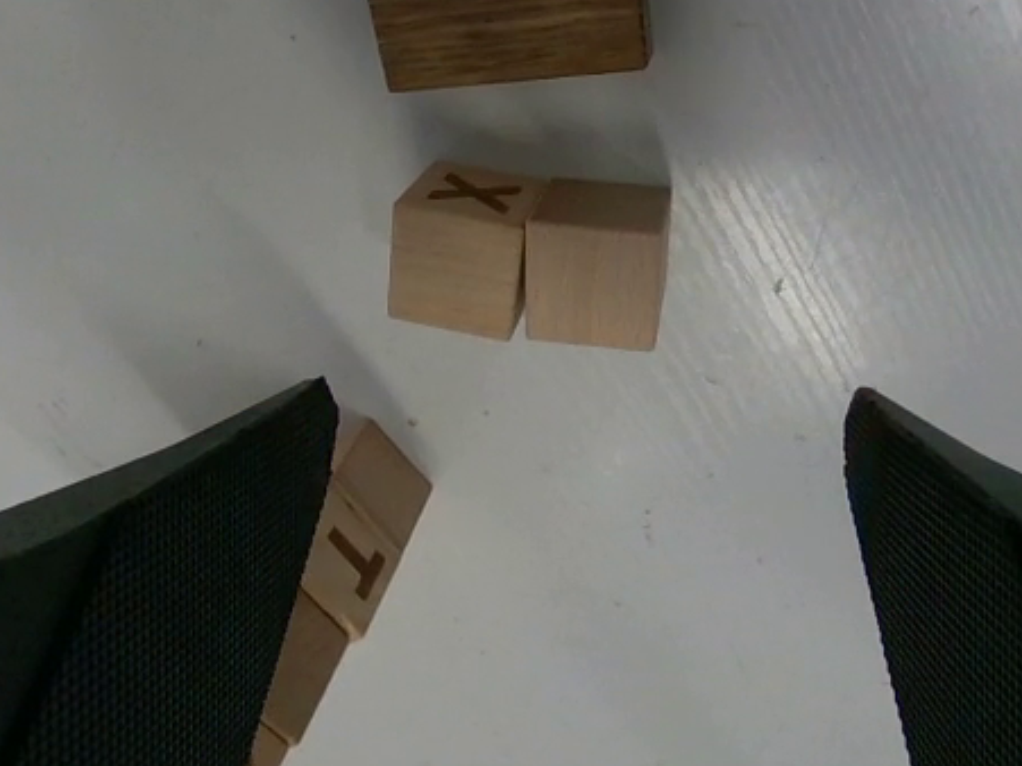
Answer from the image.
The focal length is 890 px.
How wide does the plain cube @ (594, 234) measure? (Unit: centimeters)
About 3.0 centimeters.
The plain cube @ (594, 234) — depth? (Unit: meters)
About 0.193 meters.
